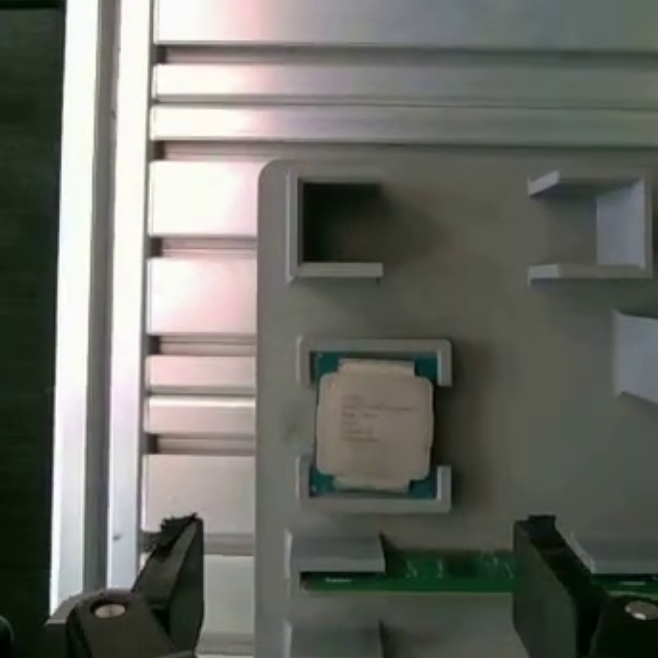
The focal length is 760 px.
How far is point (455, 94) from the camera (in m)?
0.31
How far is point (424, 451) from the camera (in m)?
0.28
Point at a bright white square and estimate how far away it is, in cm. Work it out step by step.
Location: (376, 409)
Edge pixels: (372, 490), (377, 361)
Apparent span = √((377 − 372)² + (490 − 361)²) = 129 px
Physical span ≈ 4.8 cm
Depth = focal length × physical span ÷ apparent span = 760 × 4.8 ÷ 129 = 28.3 cm
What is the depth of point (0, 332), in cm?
115.2
